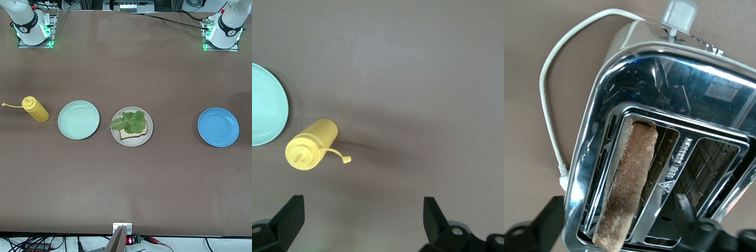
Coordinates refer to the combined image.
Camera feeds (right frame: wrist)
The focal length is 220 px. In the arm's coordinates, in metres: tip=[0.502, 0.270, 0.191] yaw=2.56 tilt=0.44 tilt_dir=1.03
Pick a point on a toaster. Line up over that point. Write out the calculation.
Toaster: at (678, 96)
Where the gripper would land: (621, 202)
Gap right in the picture ≈ 0.040 m
Gap up in the picture ≈ 0.079 m
Picture right, in the arm's axes = (cos(yaw), sin(yaw)) = (cos(2.56), sin(2.56)) = (-0.836, 0.549)
Picture up, in the arm's axes = (-sin(yaw), cos(yaw)) = (-0.549, -0.836)
Move = gap right · picture right + gap up · picture up = 0.040 · (-0.836, 0.549) + 0.079 · (-0.549, -0.836) = (-0.077, -0.044) m
New position = tip + move = (0.502, 0.270) + (-0.077, -0.044) = (0.425, 0.226) m
Distance to move = √((-0.077)² + (-0.044)²) = 0.089 m
Lined up before moving (within 0.02 m)? 0.089 ≥ 0.02, so no
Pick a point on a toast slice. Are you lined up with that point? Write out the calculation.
Toast slice: at (626, 185)
Where the gripper would land: (621, 202)
Gap right in the picture ≈ 0.006 m
Gap up in the picture ≈ 0.038 m
Picture right, in the arm's axes = (cos(yaw), sin(yaw)) = (cos(2.56), sin(2.56)) = (-0.836, 0.549)
Picture up, in the arm's axes = (-sin(yaw), cos(yaw)) = (-0.549, -0.836)
Move = gap right · picture right + gap up · picture up = 0.006 · (-0.836, 0.549) + 0.038 · (-0.549, -0.836) = (-0.026, -0.028) m
New position = tip + move = (0.502, 0.270) + (-0.026, -0.028) = (0.476, 0.242) m
Distance to move = √((-0.026)² + (-0.028)²) = 0.038 m
Lined up (within 0.02 m)? 0.038 ≥ 0.02, so no
